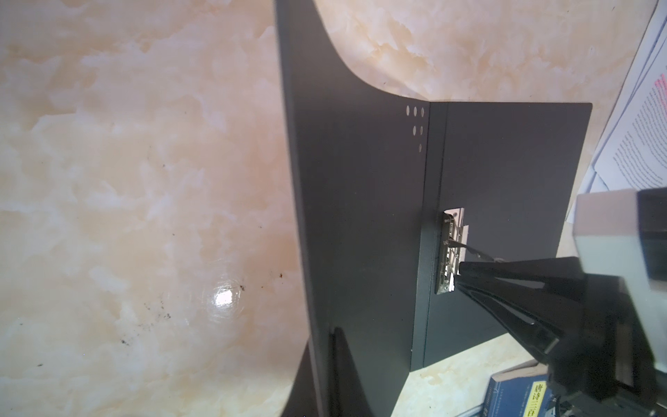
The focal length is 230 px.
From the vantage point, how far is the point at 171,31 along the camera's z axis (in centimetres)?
14.9

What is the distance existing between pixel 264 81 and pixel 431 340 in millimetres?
334

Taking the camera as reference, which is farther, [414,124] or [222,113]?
[414,124]

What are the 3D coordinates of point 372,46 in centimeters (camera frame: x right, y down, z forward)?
(3.9, -12.3, 19.1)

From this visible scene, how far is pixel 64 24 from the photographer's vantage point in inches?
5.25

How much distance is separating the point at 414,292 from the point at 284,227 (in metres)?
0.17

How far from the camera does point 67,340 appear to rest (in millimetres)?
171

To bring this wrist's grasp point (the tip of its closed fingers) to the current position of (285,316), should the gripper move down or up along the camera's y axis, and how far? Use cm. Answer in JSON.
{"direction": "down", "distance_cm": 4.7}

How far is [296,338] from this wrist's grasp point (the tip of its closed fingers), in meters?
0.16

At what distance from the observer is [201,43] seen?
0.509 feet

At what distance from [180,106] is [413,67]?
0.622ft

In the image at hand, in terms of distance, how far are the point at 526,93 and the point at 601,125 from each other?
0.16 meters

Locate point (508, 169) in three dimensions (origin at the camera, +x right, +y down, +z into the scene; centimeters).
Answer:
(21.5, -4.3, 27.4)

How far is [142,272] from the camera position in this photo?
177 mm

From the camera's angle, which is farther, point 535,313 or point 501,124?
point 501,124

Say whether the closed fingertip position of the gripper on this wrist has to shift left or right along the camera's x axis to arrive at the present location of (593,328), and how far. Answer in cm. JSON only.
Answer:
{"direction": "right", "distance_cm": 16.0}

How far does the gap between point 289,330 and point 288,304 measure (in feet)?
0.10

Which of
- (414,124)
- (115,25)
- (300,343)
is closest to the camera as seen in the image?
(115,25)

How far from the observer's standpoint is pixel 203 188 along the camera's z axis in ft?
0.58

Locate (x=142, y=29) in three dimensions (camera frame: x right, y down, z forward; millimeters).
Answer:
(-113, -103, 144)

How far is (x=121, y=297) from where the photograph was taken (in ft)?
0.58

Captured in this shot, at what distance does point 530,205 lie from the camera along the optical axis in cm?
30.2

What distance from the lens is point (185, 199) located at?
174mm

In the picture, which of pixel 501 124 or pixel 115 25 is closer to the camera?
pixel 115 25

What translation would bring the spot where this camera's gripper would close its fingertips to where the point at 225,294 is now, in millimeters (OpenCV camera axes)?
(-85, 19, 107)

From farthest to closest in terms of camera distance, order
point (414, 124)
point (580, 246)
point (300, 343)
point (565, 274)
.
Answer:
point (300, 343) > point (414, 124) > point (565, 274) > point (580, 246)
